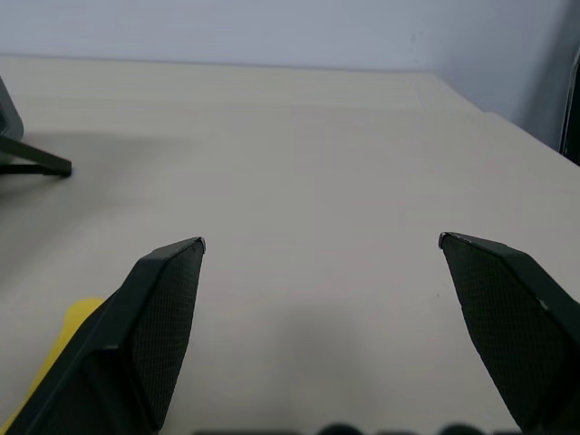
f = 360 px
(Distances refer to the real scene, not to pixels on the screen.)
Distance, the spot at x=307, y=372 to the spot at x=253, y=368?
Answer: Around 2.2 cm, point to point.
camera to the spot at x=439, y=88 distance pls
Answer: Its depth is about 54.4 cm.
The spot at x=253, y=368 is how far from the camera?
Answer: That's 14.4 cm.
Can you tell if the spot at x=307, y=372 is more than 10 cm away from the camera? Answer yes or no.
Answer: yes
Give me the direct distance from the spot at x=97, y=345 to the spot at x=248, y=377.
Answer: Best guess: 9.5 cm.
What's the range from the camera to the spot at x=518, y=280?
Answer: Around 6.9 cm.
